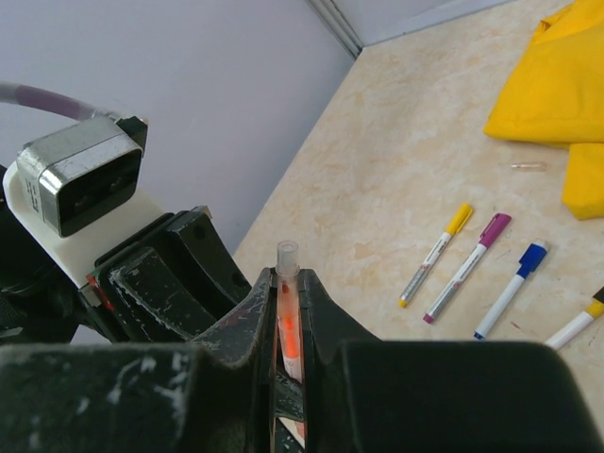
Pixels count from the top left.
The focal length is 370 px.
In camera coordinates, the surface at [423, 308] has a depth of 405 mm.
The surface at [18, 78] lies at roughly 576 mm from the camera.
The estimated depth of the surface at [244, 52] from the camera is 764 mm.
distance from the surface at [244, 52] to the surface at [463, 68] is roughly 435 mm
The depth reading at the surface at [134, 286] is 163 mm.
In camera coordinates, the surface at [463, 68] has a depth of 566 mm.
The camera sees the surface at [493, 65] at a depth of 523 mm.
